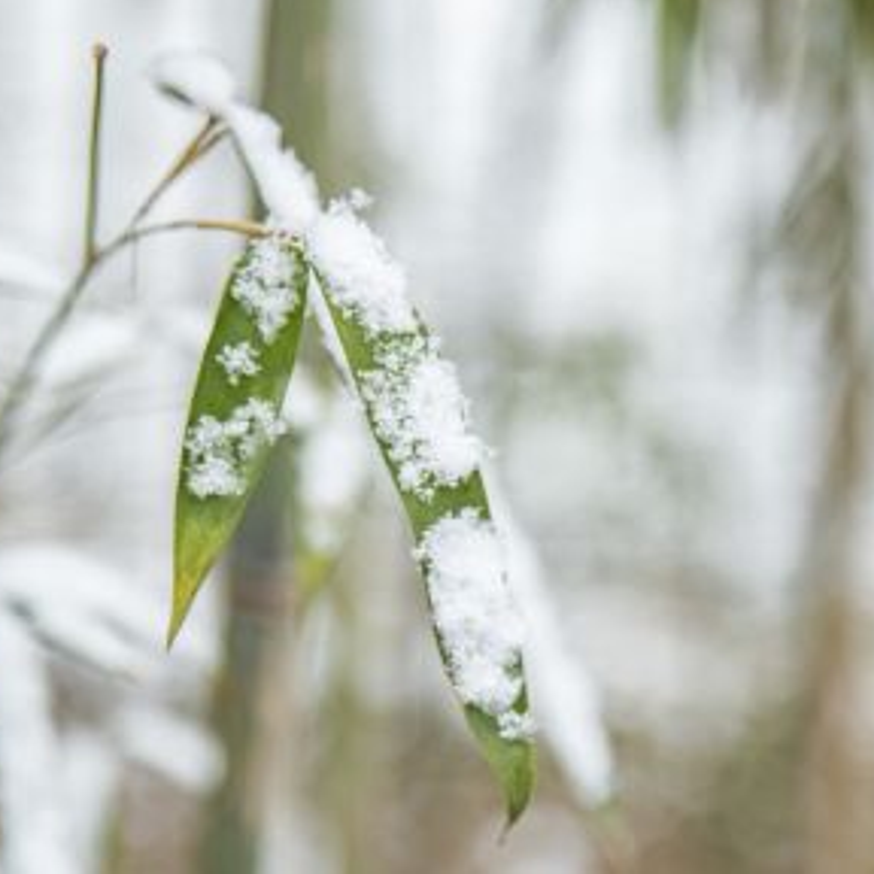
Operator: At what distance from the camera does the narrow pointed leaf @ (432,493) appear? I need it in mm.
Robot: 371
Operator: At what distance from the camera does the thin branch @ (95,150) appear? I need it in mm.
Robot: 423
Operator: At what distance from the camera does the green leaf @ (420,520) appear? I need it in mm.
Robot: 370
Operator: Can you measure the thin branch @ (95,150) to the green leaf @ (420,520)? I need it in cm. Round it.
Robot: 11
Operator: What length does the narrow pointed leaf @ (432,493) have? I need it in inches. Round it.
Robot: 4
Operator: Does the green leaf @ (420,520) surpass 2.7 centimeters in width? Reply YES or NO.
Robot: NO
